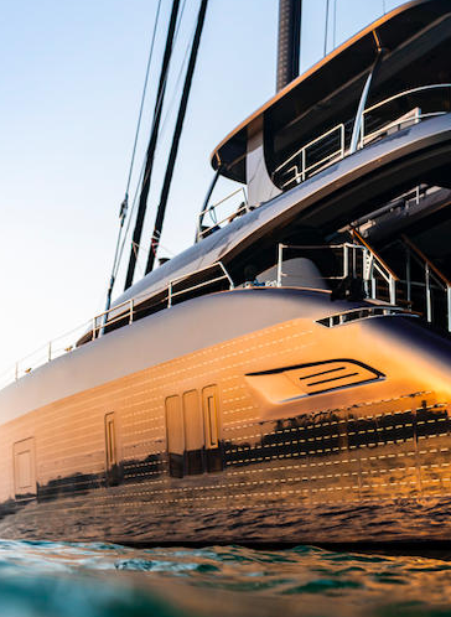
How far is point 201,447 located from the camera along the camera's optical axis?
22.1ft

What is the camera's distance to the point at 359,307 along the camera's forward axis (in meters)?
5.67

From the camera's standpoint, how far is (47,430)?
9.74 metres

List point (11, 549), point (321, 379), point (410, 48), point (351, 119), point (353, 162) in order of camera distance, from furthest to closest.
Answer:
point (351, 119) > point (410, 48) > point (353, 162) > point (321, 379) > point (11, 549)

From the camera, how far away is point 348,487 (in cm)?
531

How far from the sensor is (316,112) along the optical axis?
32.5 ft

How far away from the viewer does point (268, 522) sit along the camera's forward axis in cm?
590

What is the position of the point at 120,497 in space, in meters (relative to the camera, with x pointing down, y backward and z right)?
(2.20, -7.87, -1.21)

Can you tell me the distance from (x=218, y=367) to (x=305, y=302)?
1191 millimetres

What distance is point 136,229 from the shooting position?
16.3 m

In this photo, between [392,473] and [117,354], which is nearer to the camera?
[392,473]

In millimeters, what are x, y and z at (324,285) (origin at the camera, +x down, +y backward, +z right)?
(-272, -7840, 1169)

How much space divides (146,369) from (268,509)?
2.40 meters

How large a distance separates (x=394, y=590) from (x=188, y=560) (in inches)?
69.0

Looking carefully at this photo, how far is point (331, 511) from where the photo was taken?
540 centimetres

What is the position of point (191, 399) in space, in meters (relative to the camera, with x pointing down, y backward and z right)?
(0.94, -6.93, -0.35)

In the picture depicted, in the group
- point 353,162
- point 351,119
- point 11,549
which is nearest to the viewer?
point 11,549

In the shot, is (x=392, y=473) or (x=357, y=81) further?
(x=357, y=81)

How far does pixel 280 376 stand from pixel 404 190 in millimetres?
2590

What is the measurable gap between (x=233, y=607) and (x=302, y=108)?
8486 millimetres

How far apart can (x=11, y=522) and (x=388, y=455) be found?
763 centimetres

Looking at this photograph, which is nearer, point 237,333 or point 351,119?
point 237,333

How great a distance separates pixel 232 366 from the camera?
648 centimetres
